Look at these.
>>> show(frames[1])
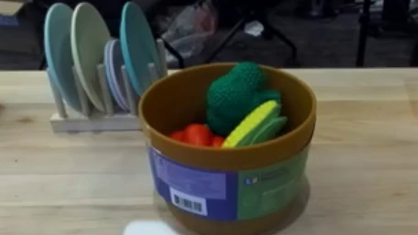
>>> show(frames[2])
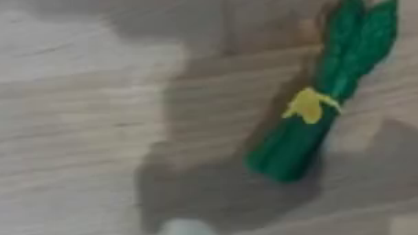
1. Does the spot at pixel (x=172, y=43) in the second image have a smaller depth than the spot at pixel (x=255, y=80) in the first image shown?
Yes
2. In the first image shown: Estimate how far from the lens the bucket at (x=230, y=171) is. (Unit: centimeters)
35.1 centimetres
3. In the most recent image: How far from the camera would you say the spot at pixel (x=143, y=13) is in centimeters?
23.9 centimetres
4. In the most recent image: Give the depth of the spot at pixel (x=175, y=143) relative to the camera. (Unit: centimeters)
24.9 centimetres
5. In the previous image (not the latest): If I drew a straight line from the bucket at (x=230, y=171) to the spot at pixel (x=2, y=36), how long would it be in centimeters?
314.4 centimetres
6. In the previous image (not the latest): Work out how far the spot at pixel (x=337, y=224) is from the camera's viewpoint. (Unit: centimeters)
40.8 centimetres
